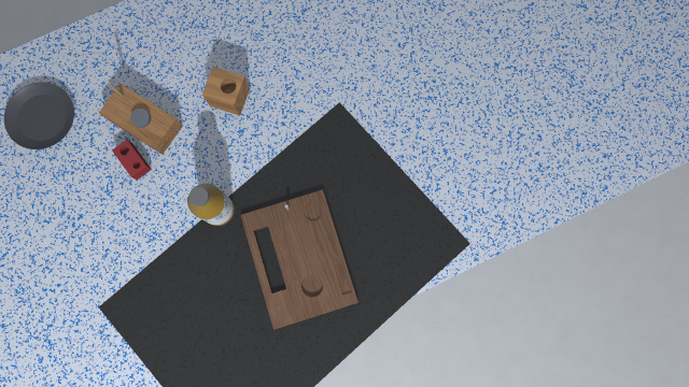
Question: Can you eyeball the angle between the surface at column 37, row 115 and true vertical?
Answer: Approx. 90°

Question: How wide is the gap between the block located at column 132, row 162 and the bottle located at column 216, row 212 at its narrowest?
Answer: Approx. 118 mm

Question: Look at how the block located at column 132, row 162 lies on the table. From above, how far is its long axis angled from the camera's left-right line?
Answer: Approx. 53°

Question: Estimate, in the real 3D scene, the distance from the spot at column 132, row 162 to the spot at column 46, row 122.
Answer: Approx. 198 mm

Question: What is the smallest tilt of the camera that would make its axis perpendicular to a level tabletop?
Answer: Approx. 10°

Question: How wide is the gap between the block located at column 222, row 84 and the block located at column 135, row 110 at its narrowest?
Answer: Approx. 62 mm

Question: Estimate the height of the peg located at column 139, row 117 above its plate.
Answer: Approx. 12 mm

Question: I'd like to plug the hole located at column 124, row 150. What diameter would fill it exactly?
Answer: Approx. 17 mm

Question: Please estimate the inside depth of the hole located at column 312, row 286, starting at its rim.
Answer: Approx. 11 mm

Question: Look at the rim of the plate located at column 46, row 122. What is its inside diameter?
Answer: Approx. 129 mm

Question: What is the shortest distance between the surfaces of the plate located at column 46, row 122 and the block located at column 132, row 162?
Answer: Approx. 96 mm

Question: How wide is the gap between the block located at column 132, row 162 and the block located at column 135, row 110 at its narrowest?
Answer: Approx. 12 mm

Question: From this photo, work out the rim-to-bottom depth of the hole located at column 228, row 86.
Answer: Approx. 40 mm

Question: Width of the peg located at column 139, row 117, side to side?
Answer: Approx. 34 mm

